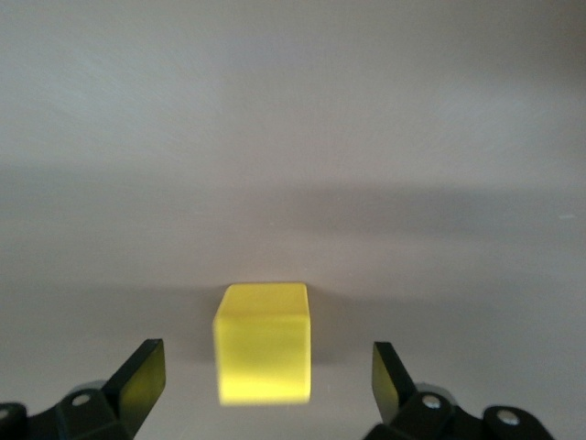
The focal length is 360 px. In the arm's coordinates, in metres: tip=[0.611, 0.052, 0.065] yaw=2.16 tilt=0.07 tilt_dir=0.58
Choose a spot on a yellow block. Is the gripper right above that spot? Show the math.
Yellow block: pixel (261, 323)
Where the gripper would land: (274, 328)
Gap right in the picture ~ -0.006 m
Gap up in the picture ~ 0.003 m
Picture right, in the arm's axes = (cos(yaw), sin(yaw)) = (cos(2.16), sin(2.16)) = (-0.556, 0.831)
Picture up, in the arm's axes = (-sin(yaw), cos(yaw)) = (-0.831, -0.556)
Move = gap right * picture right + gap up * picture up = -0.006 * (-0.556, 0.831) + 0.003 * (-0.831, -0.556) = (0.001, -0.007) m
Goal = tip + move = (0.611, 0.052) + (0.001, -0.007) = (0.612, 0.045) m
Distance to move = sqrt(0.001**2 + (-0.007)**2) = 0.007 m
Lined up (within 0.02 m)? 0.007 < 0.02, so yes
